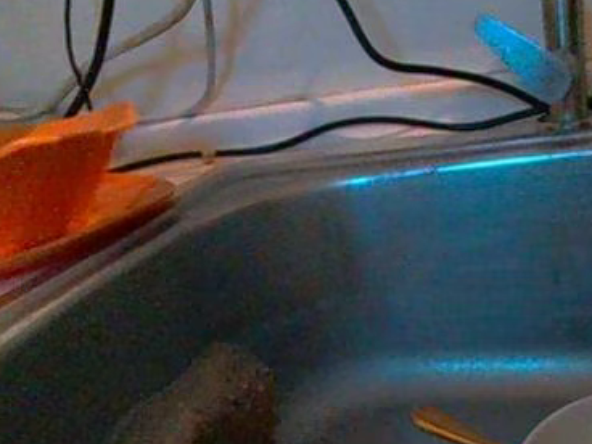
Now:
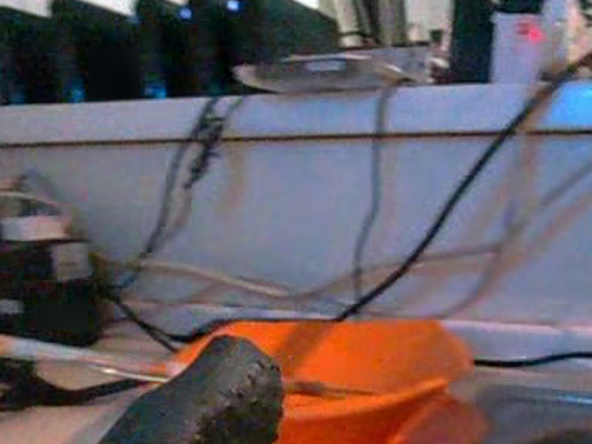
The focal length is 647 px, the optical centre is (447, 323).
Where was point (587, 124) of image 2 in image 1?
out of view
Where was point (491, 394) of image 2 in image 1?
[226, 180]
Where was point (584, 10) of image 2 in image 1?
out of view
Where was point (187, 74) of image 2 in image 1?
out of view
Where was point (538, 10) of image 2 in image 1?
out of view
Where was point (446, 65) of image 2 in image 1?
out of view
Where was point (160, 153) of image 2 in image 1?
out of view
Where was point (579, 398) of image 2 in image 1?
[313, 167]
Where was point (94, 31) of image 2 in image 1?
out of view
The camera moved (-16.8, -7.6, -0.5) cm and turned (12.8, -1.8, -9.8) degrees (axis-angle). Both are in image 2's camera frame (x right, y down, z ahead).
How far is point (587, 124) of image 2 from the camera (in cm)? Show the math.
Match in image 1: out of view, so can't triangulate
Depth: about 47.8 cm
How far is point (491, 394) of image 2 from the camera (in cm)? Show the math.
Match in image 1: (226, 180)
Lens distortion: small
Corrected for the turn = (226, 180) rotated by (-12.8, 1.8, 9.8) degrees = (269, 295)
Disparity in x = 269 - 491 = -222 px
Pixels from centre = 269 - 447 = -178 px
Depth = (focal length * move right - pixels from centre * move ahead) / disparity = (647 * (-16.8) - (-178) * (-0.5)) / (-222) = (-10869.6 - 89) / (-222) = -10958.6 / (-222) = 49.4 cm
